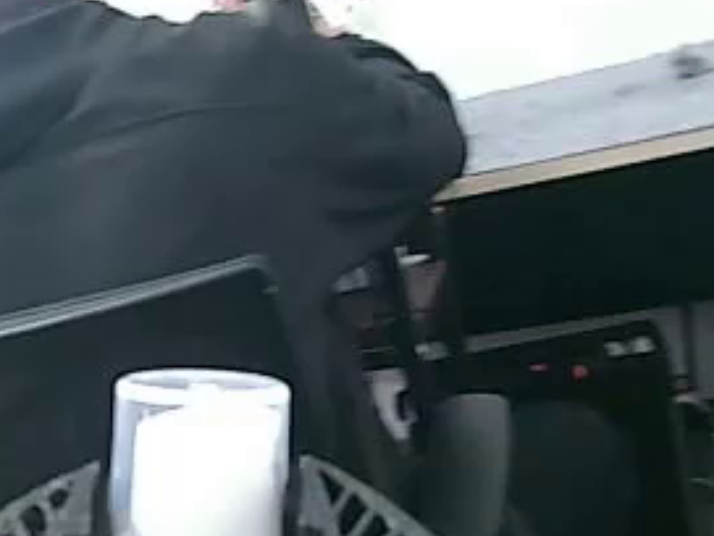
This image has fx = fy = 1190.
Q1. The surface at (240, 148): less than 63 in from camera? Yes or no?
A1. yes

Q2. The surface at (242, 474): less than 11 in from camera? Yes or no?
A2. yes

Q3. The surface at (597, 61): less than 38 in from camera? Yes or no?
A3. no

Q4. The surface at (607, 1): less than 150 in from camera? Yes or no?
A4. yes

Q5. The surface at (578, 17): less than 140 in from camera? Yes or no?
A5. yes

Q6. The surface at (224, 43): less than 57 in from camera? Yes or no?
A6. yes

